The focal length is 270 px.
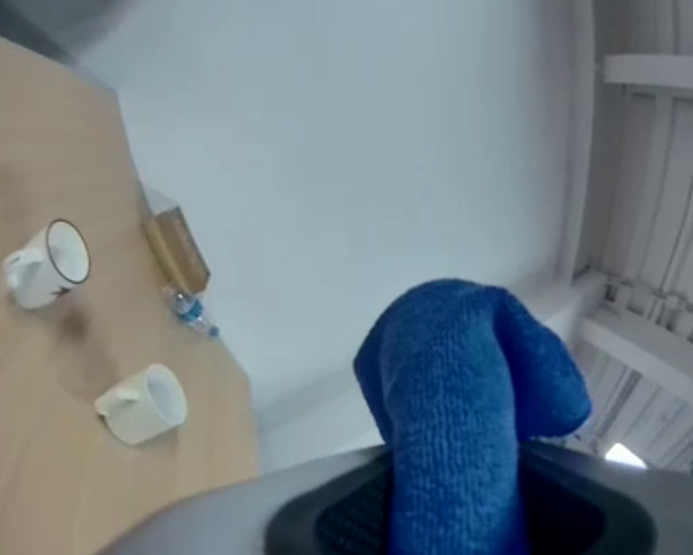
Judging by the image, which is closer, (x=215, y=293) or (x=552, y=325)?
(x=215, y=293)

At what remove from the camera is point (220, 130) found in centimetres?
73.4

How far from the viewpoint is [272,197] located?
842mm

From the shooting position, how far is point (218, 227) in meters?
0.832

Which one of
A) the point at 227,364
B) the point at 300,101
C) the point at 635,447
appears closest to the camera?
the point at 300,101

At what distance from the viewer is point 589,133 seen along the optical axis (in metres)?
0.880

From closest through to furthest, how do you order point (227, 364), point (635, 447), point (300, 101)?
point (300, 101), point (227, 364), point (635, 447)

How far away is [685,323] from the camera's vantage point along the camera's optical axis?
761mm

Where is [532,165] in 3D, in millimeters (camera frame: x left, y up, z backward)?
(-817, 560, -1000)

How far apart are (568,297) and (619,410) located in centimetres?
142.0

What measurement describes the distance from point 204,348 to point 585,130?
181.7cm

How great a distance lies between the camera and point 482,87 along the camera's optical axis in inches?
32.38

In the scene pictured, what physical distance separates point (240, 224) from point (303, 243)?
0.206 m

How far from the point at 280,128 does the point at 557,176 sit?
127.8 cm

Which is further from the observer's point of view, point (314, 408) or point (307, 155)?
point (314, 408)

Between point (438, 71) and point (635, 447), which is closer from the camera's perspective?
point (438, 71)

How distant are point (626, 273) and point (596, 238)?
0.357m

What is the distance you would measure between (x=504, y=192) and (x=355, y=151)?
0.683 metres

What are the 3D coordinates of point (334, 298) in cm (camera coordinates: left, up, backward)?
(4.7, -7.8, -101.7)

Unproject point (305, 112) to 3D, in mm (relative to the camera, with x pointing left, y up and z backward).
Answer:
(142, 481, -768)

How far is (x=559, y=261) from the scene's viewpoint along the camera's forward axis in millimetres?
1304

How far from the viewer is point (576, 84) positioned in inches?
33.07

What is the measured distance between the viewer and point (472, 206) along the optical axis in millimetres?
1016
